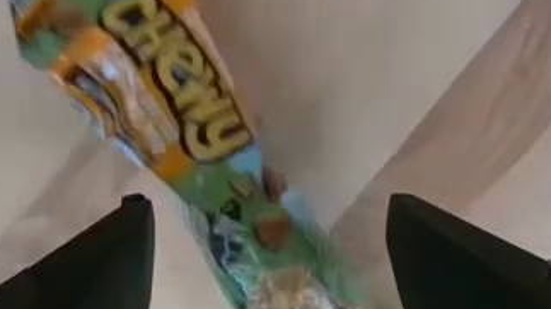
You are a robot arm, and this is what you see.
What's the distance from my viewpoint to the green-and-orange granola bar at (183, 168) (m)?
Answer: About 0.109 meters
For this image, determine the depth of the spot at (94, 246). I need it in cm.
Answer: About 8.0 centimeters
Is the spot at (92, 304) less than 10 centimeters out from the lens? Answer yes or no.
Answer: Yes
